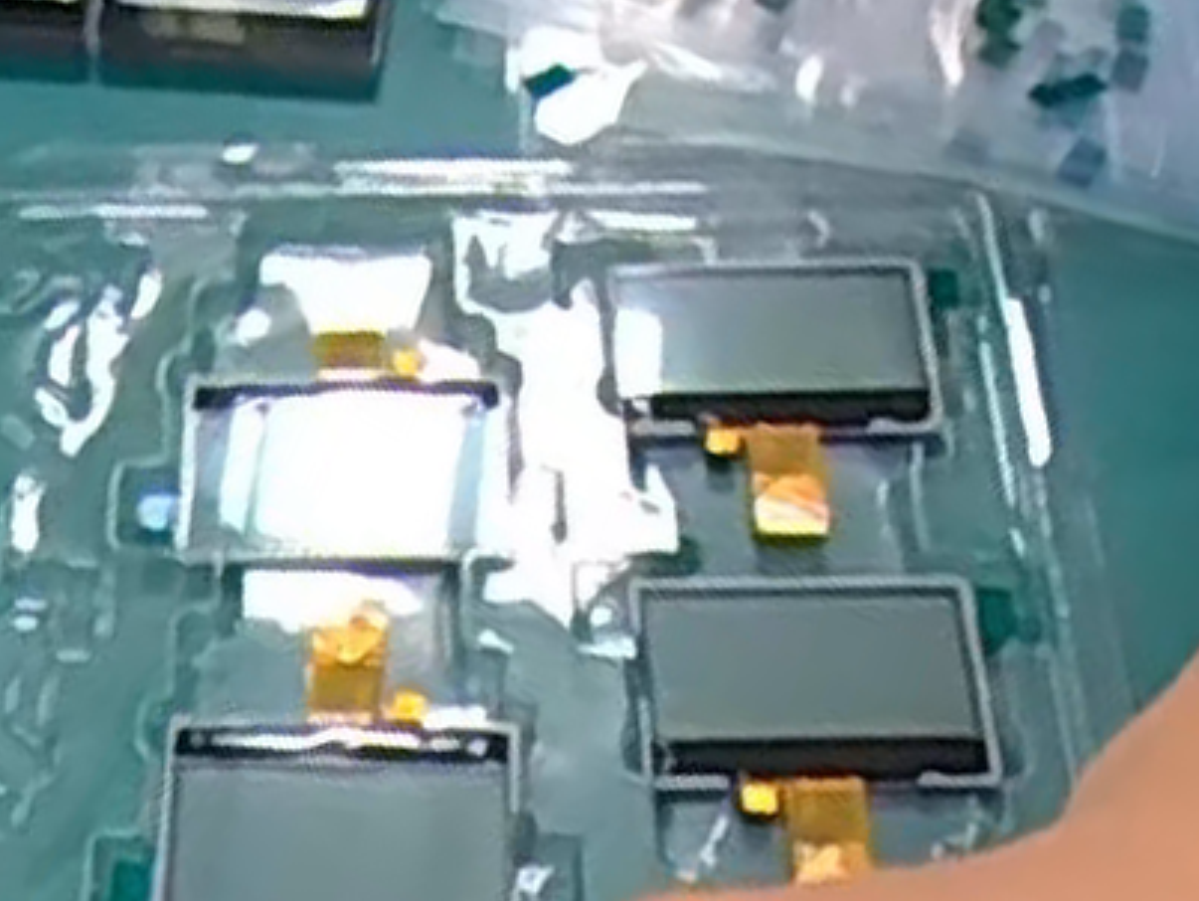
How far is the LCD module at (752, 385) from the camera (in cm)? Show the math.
Edge pixels: (611, 402), (942, 402)
Physical size: about 4.8 cm
Size in pixels = 942 - 611 = 331 px
Focal length: about 2340 px
Depth = focal length * physical size / size in pixels = 2340 * 4.8 / 331 = 33.9 cm
